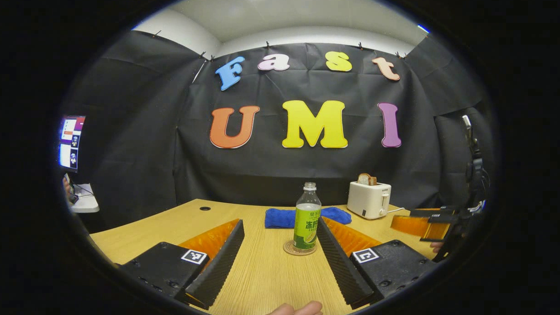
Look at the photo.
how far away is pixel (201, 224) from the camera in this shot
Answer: Close to 39.7 cm.
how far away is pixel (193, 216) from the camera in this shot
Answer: Close to 45.1 cm.
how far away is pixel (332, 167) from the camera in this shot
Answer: Close to 67.4 cm.
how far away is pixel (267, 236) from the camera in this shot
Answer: Close to 36.3 cm.
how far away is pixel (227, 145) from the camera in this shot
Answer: Close to 73.3 cm.
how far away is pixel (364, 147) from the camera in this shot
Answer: Close to 66.3 cm.
